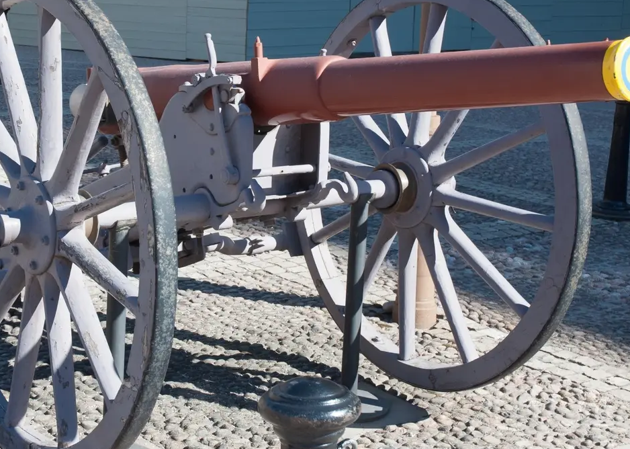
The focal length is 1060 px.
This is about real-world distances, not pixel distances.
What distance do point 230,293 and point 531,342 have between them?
2.00 metres

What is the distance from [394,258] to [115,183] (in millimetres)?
2737

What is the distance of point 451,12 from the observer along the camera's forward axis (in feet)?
52.7

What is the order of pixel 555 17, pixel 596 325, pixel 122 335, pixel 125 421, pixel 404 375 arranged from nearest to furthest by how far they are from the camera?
pixel 125 421, pixel 122 335, pixel 404 375, pixel 596 325, pixel 555 17

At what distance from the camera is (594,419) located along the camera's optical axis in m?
3.90

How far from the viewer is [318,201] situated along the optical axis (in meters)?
3.75

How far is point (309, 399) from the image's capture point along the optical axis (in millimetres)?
2453

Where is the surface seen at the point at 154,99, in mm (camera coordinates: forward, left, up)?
(3927, 596, 466)

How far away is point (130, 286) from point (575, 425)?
5.96ft

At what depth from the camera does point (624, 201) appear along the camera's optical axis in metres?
7.16

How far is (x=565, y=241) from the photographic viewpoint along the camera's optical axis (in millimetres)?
3584

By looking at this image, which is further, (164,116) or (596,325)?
(596,325)

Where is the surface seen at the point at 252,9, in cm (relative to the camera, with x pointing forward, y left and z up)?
(1433, 84, 290)

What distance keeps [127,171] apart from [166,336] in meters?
0.82

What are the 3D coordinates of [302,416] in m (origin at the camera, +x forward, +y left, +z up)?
(2.41, 0.03, -0.44)

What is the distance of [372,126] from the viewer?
4.37 m

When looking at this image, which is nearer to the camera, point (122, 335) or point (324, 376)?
point (122, 335)

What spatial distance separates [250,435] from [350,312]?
1.82 ft

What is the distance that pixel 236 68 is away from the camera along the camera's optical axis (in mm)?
3611

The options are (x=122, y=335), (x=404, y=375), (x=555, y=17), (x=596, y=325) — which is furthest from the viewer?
(x=555, y=17)

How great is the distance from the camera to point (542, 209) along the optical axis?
7.14m

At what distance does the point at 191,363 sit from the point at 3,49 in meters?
1.49

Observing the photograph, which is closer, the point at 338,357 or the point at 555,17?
the point at 338,357
